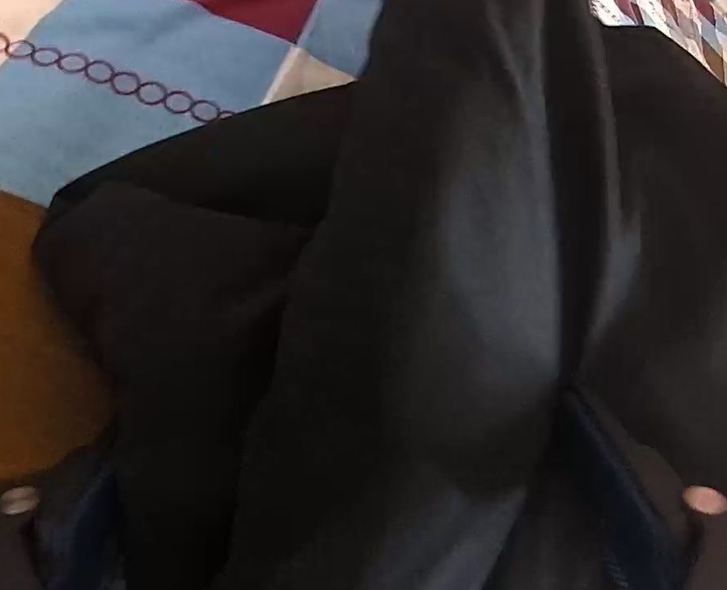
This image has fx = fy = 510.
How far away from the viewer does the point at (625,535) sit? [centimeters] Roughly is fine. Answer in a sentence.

I'd estimate 8 centimetres.

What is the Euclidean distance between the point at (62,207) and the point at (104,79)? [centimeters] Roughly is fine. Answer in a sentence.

The distance is about 4 centimetres.

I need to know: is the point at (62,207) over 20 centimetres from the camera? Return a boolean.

False

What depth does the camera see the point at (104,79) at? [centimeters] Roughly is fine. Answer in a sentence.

I'd say 11 centimetres.

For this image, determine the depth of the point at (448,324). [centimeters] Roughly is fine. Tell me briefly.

Roughly 8 centimetres.

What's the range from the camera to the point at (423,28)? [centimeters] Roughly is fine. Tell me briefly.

Roughly 9 centimetres.

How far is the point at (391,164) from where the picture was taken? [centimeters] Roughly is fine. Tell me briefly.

8 centimetres from the camera.

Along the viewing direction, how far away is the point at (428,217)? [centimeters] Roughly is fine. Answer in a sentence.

That's 8 centimetres.

